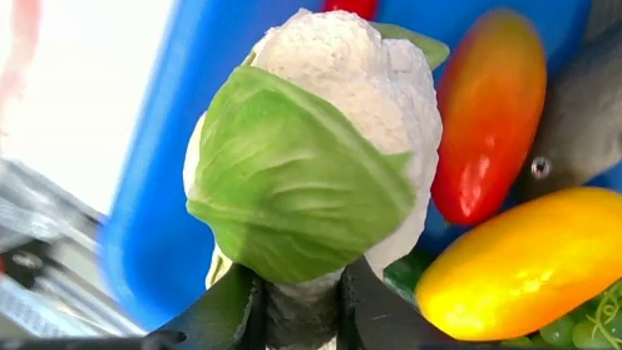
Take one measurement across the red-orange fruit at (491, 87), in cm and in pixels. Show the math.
Actual size ≈ 11.3 cm
Endpoints: (483, 221), (497, 10)
Size in pixels = √((497 - 483)² + (221 - 10)²) = 211 px
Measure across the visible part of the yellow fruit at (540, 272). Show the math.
Actual size ≈ 5.9 cm
Endpoints: (505, 212), (565, 315)
Size in pixels = √((565 - 505)² + (315 - 212)²) = 119 px
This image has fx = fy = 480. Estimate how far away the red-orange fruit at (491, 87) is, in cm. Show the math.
Distance = focal length · actual size / size in pixels = 480 · 11.3 / 211 = 25.7 cm
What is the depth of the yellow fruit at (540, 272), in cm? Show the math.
Distance = focal length · actual size / size in pixels = 480 · 5.9 / 119 = 23.8 cm
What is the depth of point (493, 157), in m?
0.244
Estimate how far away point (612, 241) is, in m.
0.220
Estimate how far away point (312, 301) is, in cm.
12.2
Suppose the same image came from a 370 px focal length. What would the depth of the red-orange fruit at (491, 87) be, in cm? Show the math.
Distance = focal length · actual size / size in pixels = 370 · 11.3 / 211 = 19.8 cm
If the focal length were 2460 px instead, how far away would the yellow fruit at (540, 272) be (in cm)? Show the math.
Distance = focal length · actual size / size in pixels = 2460 · 5.9 / 119 = 122.0 cm
